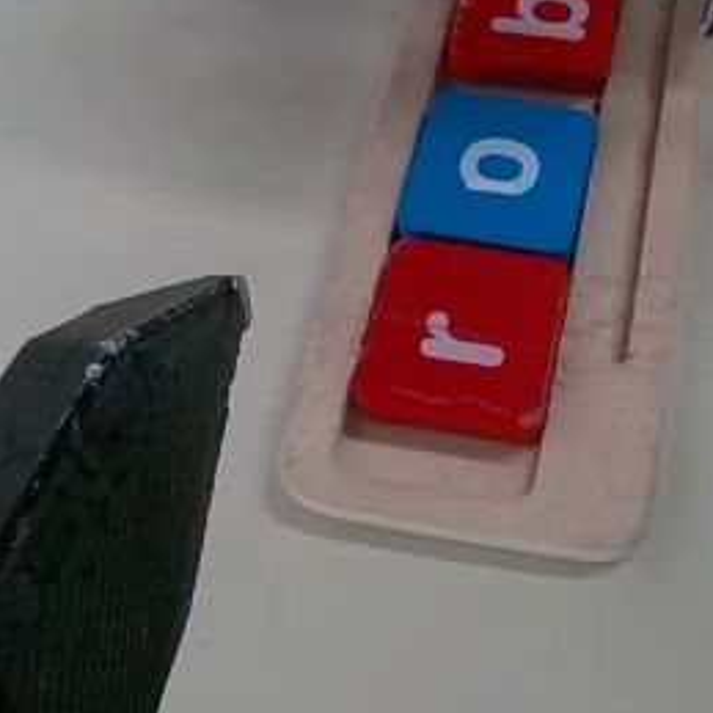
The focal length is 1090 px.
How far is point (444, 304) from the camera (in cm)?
17.8
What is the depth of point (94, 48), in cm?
21.0
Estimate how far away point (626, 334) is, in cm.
18.1
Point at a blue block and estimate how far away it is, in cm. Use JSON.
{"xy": [502, 163], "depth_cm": 19.2}
